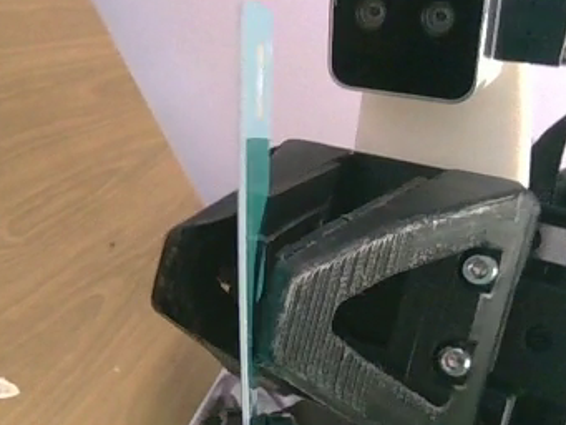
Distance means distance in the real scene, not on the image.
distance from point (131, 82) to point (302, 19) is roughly 0.179 metres
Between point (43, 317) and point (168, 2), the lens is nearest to point (43, 317).
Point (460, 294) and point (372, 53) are 0.069 metres apart.
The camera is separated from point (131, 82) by 0.636 metres.
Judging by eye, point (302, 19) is 0.642 metres from the camera.
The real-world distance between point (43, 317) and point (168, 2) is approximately 0.384 metres.
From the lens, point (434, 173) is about 0.163 metres away.
